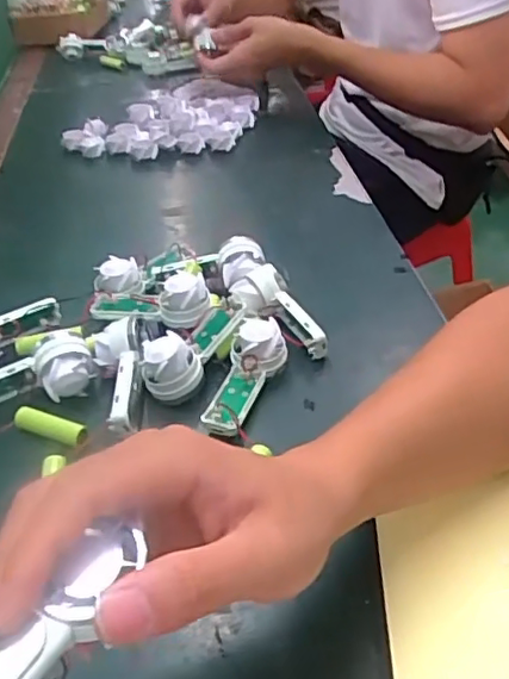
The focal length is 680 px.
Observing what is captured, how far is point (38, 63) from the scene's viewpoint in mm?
1063

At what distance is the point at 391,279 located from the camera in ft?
1.881

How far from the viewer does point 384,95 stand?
0.863 m

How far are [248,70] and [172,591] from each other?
0.809 meters

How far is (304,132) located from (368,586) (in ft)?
2.013

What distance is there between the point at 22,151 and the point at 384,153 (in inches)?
20.51

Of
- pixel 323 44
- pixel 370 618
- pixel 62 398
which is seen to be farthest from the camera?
pixel 323 44

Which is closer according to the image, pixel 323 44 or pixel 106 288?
pixel 106 288

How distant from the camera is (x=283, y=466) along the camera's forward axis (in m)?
0.273

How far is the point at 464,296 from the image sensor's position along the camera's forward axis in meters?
1.034

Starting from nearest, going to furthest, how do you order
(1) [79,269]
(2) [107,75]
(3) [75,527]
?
(3) [75,527] < (1) [79,269] < (2) [107,75]

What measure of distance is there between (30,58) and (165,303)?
0.775 metres

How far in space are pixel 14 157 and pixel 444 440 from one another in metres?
0.617

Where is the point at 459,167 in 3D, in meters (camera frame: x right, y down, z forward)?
(0.316, -0.265, 1.017)

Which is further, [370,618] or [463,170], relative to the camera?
[463,170]

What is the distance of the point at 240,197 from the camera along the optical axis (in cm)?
70.5

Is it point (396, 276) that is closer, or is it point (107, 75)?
point (396, 276)

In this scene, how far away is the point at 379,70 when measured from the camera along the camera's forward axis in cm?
81.2

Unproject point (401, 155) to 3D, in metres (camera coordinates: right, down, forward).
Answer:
(0.222, -0.278, 0.999)

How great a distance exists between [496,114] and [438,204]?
0.233 m

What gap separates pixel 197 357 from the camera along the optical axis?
1.529 feet

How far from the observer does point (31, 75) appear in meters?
1.019

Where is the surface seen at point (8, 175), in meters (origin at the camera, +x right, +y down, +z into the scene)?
(-0.267, -0.179, 0.733)
